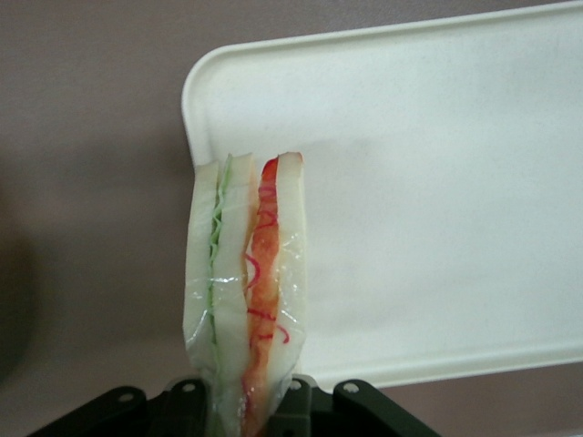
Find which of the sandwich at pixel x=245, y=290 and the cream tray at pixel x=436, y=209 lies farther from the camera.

The cream tray

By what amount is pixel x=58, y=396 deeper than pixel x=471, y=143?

63 millimeters

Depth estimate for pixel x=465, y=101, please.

228 millimeters

